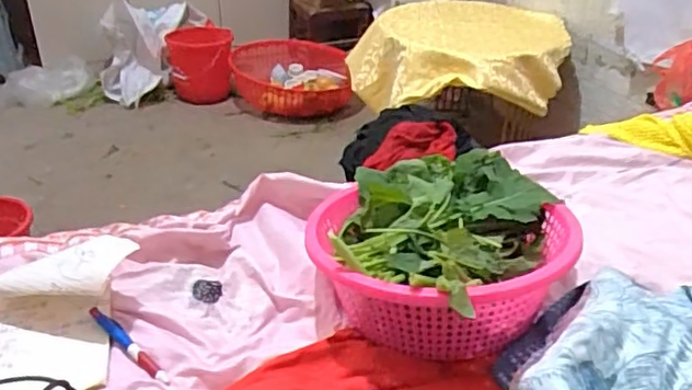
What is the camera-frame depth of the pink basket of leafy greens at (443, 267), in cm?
77.9
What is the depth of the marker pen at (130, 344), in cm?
71.1
